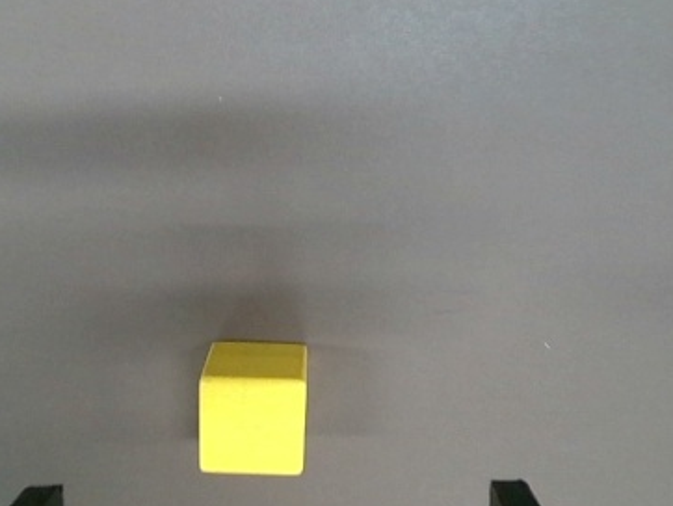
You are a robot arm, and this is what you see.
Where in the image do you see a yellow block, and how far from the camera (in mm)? (251, 412), 331 mm
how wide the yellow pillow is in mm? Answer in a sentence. I don't see the yellow pillow anywhere in the frame.
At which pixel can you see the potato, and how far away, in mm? I can't spot any potato.
